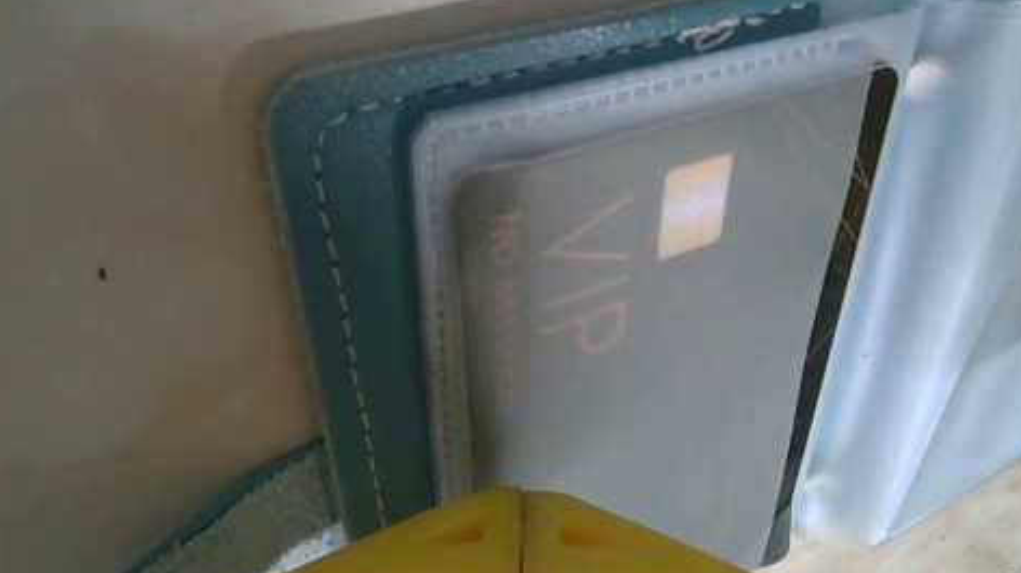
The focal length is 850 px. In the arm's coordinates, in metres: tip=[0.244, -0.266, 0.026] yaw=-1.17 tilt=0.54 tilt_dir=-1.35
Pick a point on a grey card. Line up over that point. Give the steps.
Grey card: at (639, 325)
Where the gripper would land: (467, 456)
Offset right in the picture ≈ 0.018 m
Offset up in the picture ≈ 0.019 m
Picture right, in the arm's axes = (cos(yaw), sin(yaw)) = (cos(-1.17), sin(-1.17)) = (0.390, -0.921)
Picture up, in the arm's axes = (-sin(yaw), cos(yaw)) = (0.921, 0.390)
Move = offset right × picture right + offset up × picture up = 0.018 × (0.390, -0.921) + 0.019 × (0.921, 0.390) = (0.025, -0.009) m
New position = tip + move = (0.244, -0.266) + (0.025, -0.009) = (0.269, -0.275) m
Distance to move = √(0.025² + (-0.009)²) = 0.027 m
Already lined up (within 0.02 m)? 0.027 ≥ 0.02, so no
